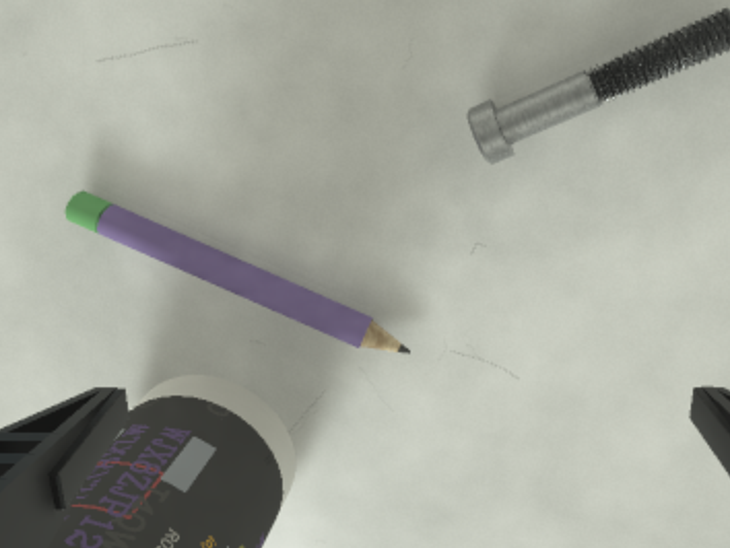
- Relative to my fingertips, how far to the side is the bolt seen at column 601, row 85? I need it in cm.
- right 5.4 cm
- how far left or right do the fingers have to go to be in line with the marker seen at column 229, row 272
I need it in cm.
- left 6.3 cm
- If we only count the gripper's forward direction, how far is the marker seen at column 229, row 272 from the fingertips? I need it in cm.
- about 11.4 cm
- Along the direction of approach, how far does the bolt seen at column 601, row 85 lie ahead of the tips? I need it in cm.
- about 9.1 cm
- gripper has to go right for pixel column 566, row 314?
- yes
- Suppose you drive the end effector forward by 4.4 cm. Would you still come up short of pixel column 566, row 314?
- yes
